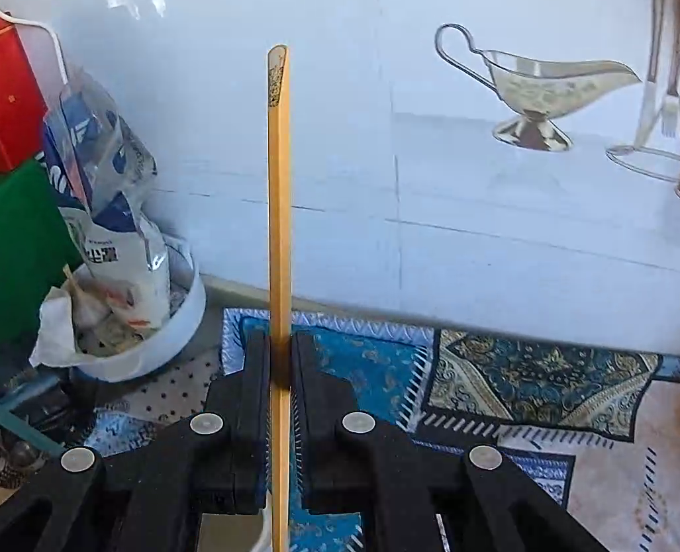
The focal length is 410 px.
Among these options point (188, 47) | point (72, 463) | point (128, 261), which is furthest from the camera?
point (128, 261)

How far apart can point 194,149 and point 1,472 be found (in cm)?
43.6

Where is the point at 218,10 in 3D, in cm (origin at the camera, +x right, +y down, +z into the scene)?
(-8.2, -19.5, 24.4)

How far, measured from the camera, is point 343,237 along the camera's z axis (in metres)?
0.369

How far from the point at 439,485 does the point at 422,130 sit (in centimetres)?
24.4

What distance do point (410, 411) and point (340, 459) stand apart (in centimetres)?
34.0

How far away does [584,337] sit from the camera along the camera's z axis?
13.30 inches

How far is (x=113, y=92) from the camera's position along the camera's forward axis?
334 millimetres

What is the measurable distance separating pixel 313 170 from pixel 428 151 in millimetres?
99

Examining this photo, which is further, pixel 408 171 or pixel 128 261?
pixel 128 261

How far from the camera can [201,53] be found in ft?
0.907

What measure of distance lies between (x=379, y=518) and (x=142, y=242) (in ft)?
1.073

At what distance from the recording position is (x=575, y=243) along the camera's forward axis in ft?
0.916

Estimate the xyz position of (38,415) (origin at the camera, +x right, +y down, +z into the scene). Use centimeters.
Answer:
(-32.1, 16.5, 34.0)

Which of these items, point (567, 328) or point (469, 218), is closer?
point (469, 218)

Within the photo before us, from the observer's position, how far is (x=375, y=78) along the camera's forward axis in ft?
0.822

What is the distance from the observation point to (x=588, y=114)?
0.211 m

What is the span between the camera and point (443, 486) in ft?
0.229

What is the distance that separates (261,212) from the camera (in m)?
0.383

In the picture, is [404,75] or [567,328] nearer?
[404,75]

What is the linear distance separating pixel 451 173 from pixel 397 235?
0.078 m

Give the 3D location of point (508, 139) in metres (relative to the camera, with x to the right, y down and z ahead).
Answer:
(0.116, -0.088, 0.247)

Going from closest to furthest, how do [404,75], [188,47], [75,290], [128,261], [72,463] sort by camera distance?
1. [72,463]
2. [404,75]
3. [188,47]
4. [128,261]
5. [75,290]
